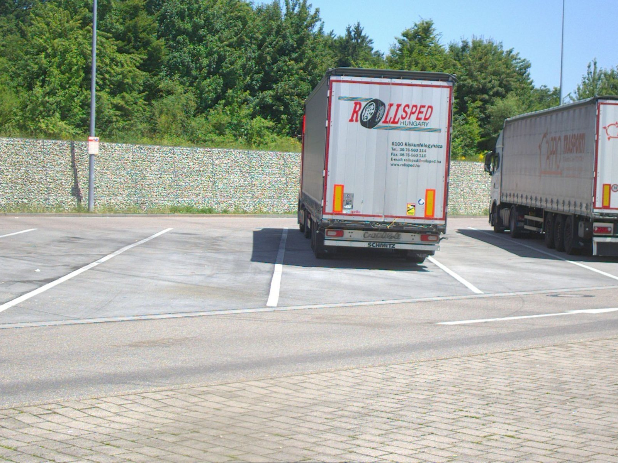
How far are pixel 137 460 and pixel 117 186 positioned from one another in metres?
42.8

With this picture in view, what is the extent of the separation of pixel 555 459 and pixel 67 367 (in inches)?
215

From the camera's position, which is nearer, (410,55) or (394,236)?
(394,236)

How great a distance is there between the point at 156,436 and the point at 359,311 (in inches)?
435

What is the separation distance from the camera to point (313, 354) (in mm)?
12957

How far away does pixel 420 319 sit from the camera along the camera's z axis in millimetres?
17242

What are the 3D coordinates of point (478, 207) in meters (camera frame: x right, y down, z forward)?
(8.27, -1.15, 64.56)

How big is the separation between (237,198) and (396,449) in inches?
1808

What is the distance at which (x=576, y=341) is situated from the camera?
1432cm

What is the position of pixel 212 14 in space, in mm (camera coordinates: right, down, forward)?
(-4223, -9402, 57629)

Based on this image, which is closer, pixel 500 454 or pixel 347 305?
pixel 500 454

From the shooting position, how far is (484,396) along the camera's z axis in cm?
961

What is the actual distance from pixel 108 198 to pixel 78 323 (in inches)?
1304

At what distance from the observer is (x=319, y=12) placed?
6163 centimetres

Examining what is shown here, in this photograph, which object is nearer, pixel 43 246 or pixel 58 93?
pixel 43 246

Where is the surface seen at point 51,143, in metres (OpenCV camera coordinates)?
(-9.23, -3.15, 47.49)

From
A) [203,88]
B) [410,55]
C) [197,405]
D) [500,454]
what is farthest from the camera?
[410,55]

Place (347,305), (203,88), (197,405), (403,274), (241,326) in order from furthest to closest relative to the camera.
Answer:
(203,88)
(403,274)
(347,305)
(241,326)
(197,405)

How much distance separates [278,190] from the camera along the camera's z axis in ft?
181

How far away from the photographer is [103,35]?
52.3 meters

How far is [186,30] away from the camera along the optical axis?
2244 inches

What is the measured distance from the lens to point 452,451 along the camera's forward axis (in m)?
7.61

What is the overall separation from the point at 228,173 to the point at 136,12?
8.41 metres
